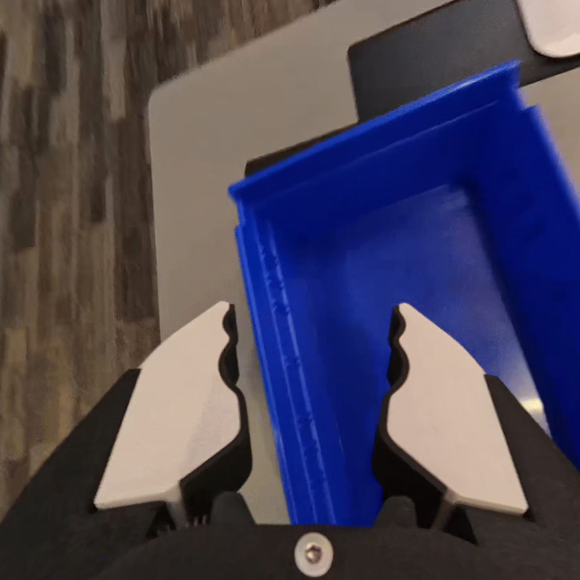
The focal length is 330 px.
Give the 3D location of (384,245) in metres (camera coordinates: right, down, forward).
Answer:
(0.094, -0.041, 0.317)

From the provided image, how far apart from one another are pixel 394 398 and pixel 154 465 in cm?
5.5

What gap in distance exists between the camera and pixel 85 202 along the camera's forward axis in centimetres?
168.6

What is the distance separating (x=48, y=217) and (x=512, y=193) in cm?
205.2

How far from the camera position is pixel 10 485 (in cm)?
146.9

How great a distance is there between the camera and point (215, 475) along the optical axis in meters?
0.064

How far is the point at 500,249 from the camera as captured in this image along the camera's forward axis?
0.274 m

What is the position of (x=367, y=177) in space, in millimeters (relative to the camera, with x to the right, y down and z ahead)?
(67, -91, 278)

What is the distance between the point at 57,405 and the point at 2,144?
155.2 centimetres

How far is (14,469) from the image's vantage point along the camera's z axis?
4.871 feet

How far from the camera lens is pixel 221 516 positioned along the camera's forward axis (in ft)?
0.177

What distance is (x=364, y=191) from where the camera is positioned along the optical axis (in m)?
0.293

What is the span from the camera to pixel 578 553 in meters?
0.045

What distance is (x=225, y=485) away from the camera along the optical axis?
0.067 meters

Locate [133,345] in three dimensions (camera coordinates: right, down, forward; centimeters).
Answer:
(-62.4, 23.4, 137.3)

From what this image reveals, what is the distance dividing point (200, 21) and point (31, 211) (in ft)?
4.018
